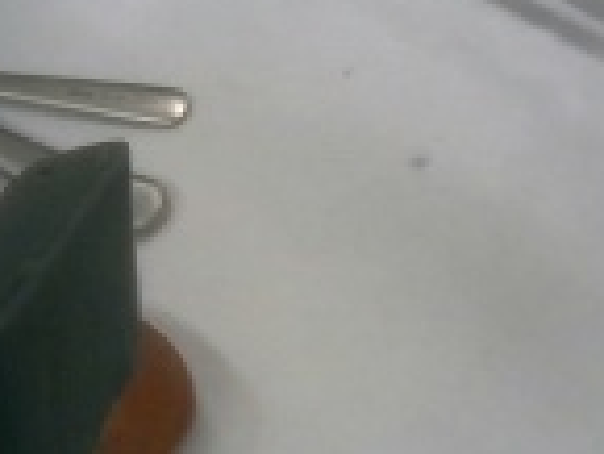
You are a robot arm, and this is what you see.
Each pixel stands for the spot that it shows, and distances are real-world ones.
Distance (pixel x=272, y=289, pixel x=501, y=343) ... 6.0 centimeters
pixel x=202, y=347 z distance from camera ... 23.4 centimeters
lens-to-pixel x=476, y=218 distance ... 23.5 centimeters
